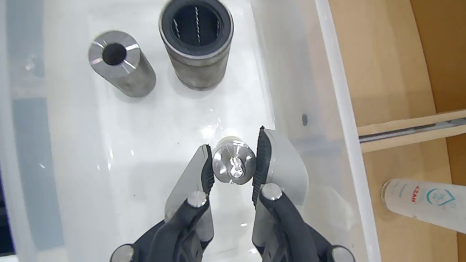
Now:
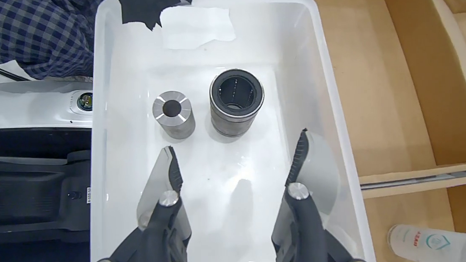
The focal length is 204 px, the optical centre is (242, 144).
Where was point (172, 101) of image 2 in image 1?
[116, 46]
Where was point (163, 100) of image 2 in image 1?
[102, 44]
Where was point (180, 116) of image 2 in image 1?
[126, 63]
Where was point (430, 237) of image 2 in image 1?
[431, 192]
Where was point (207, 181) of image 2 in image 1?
[177, 145]
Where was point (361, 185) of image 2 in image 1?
[357, 138]
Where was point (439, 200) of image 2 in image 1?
[437, 151]
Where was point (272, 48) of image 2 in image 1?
out of view
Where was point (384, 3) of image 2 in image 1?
out of view
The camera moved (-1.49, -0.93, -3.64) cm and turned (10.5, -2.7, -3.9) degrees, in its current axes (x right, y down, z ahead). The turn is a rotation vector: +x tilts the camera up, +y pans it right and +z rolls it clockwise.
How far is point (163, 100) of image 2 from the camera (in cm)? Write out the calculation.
Match in image 1: (102, 44)
Lens distortion: too large to triangulate
Depth ~ 20.0 cm
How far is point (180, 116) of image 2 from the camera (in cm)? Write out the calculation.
Match in image 1: (126, 63)
Lens distortion: small
With the camera's turn undone = (126, 63) rotated by (-10.5, 2.7, 3.9) degrees = (148, 98)
Shift in x = 148 - 180 = -32 px
Pixels from centre = 148 - 242 = -94 px
Depth = (focal length * move right - pixels from centre * move ahead) / shift = (204 * (-1.49) - (-94) * (-3.64)) / (-32) = (-303.96 - 342.16) / (-32) = -646.12 / (-32) = 20.2 cm
